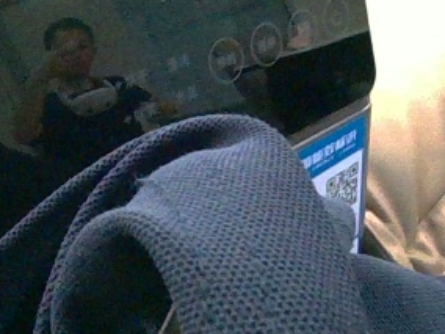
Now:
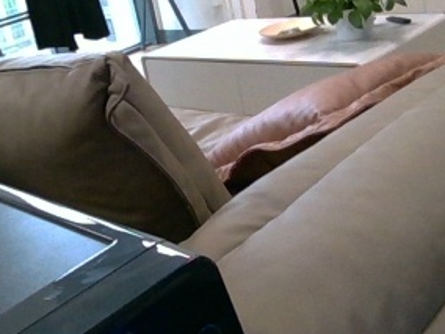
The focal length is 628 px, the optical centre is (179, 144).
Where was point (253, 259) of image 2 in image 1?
hidden
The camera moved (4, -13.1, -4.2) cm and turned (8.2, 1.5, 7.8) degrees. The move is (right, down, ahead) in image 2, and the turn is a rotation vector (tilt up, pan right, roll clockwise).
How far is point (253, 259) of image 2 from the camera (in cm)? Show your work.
Same point in image 1: hidden, so can't triangulate
Estimated depth ≈ 56.1 cm
